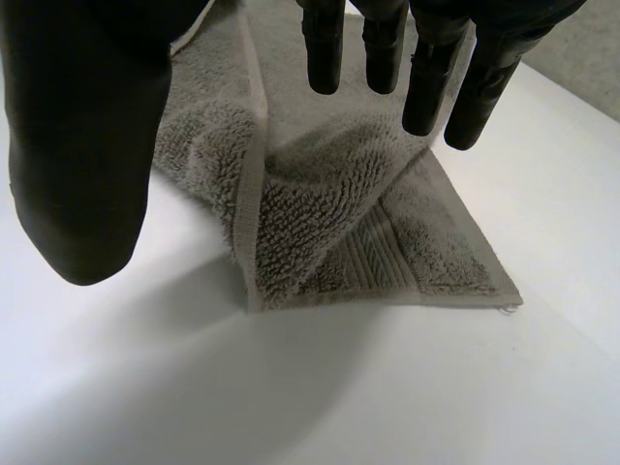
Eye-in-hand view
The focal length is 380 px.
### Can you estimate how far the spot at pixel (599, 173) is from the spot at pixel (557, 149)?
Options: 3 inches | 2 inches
2 inches

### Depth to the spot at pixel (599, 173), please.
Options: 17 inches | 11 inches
17 inches

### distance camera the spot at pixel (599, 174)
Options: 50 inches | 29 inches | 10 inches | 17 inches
17 inches

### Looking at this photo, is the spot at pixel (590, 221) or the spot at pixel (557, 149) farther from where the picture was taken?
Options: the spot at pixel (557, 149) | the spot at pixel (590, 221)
the spot at pixel (557, 149)

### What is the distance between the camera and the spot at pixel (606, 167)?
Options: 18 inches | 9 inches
18 inches

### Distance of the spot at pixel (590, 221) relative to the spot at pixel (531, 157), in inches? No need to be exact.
4 inches

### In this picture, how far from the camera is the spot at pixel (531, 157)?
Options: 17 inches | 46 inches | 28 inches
17 inches

